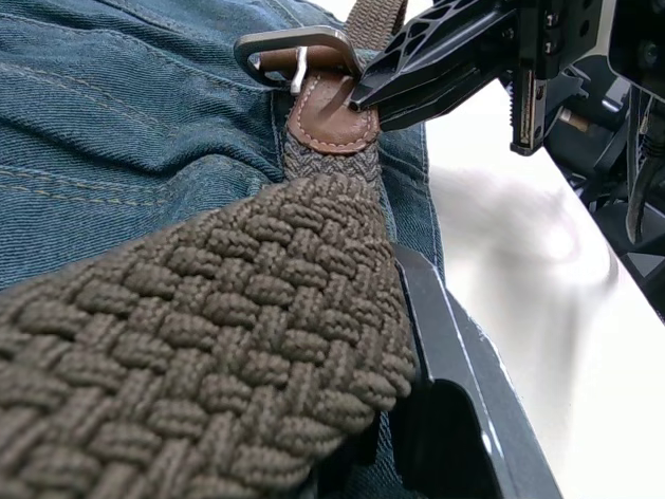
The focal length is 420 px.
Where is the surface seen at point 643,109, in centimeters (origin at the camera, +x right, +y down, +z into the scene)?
(12.6, -5.7, 16.7)

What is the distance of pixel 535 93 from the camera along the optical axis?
169 millimetres

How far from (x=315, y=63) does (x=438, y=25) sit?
4.5 centimetres

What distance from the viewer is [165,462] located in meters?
0.047

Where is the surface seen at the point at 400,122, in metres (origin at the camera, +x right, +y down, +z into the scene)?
(0.026, -0.048, 0.158)

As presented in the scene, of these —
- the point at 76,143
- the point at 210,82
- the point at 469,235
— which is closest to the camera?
the point at 76,143

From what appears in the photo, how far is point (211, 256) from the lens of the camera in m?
0.059

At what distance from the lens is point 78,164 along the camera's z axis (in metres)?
0.129

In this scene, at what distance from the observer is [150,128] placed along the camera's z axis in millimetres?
148

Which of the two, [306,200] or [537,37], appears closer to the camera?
[306,200]

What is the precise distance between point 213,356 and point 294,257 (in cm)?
1.8

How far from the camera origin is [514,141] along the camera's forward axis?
201mm

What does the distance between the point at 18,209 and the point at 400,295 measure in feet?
0.358

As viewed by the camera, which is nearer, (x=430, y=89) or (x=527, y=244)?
(x=430, y=89)

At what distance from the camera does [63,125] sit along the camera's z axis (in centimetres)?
13.2

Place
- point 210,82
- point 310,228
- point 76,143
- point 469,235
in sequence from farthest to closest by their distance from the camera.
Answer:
1. point 469,235
2. point 210,82
3. point 76,143
4. point 310,228

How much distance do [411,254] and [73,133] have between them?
0.388 feet

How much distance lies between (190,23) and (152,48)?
0.051 meters

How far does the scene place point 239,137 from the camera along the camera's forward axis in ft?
0.529

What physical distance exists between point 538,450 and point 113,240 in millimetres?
114

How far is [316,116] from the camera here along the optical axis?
134mm

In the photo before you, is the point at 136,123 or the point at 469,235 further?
the point at 469,235

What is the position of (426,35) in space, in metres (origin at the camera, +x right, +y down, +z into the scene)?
(0.033, -0.075, 0.144)
